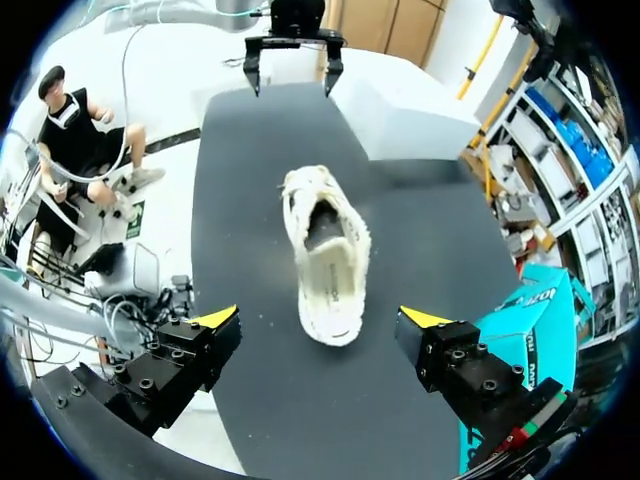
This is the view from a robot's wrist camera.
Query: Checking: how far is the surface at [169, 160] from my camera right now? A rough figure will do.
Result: 129 cm
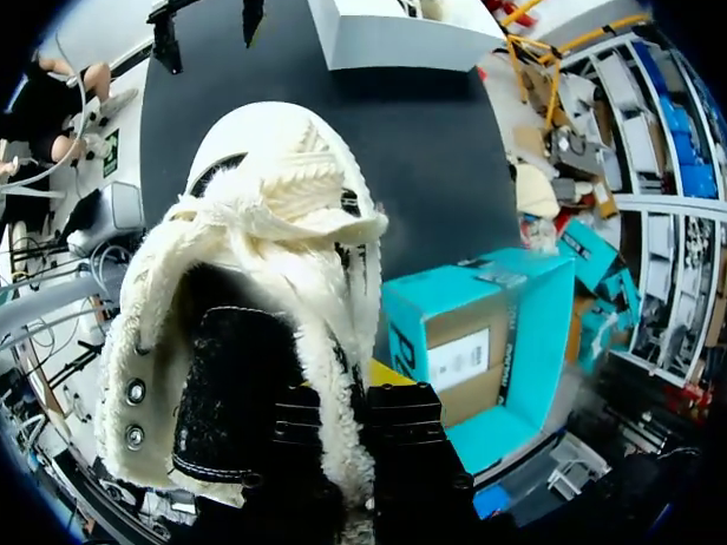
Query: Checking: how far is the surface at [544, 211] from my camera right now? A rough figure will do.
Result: 110 cm
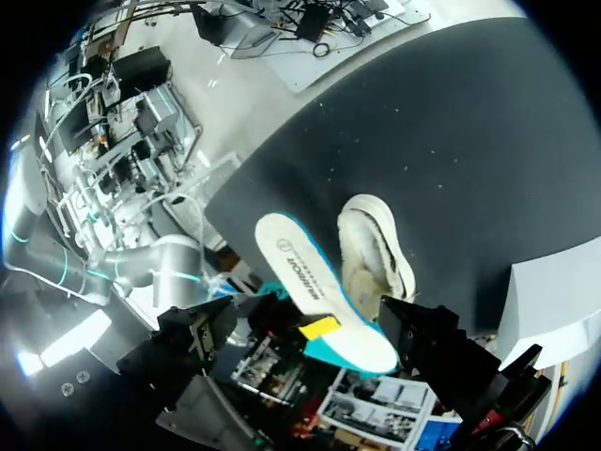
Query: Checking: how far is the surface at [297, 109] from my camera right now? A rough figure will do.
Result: 95 cm
